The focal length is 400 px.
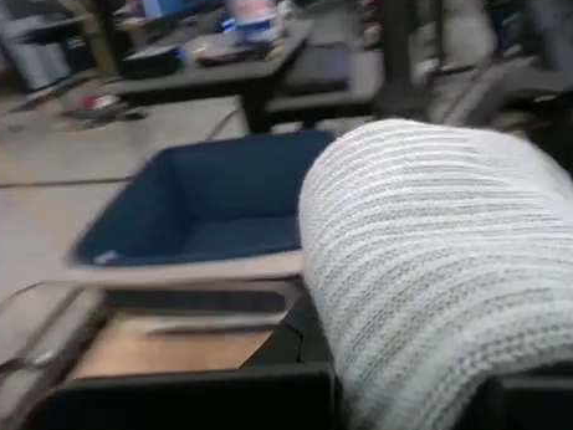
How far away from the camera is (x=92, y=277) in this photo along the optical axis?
401 mm

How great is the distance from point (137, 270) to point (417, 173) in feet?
1.177

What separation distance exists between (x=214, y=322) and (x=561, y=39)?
0.397 meters

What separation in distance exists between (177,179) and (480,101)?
512 mm

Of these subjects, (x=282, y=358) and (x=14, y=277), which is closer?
(x=282, y=358)

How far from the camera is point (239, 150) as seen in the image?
610 mm

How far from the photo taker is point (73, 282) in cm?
40.3

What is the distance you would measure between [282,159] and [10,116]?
555.8 cm

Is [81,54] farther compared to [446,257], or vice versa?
[81,54]

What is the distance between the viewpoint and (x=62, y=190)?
312.5cm

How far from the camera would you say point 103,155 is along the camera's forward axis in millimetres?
3560

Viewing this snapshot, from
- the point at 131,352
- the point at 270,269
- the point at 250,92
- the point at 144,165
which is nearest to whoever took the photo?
the point at 270,269

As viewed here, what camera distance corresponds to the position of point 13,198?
124.51 inches

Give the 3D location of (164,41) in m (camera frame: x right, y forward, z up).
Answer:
(-0.313, 1.056, 0.448)

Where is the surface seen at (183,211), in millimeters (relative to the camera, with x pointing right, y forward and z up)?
(-163, 651, 5)

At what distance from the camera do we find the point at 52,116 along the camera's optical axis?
4733mm

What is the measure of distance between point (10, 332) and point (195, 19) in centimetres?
169.0

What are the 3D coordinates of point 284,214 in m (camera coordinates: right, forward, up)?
(-0.003, 0.636, 0.001)

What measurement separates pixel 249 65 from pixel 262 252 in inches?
28.71

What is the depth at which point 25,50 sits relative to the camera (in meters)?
4.486

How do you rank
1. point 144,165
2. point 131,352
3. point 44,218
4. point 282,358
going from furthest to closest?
point 44,218, point 144,165, point 131,352, point 282,358

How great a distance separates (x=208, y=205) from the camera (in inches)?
25.59

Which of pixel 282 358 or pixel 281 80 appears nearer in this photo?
pixel 282 358
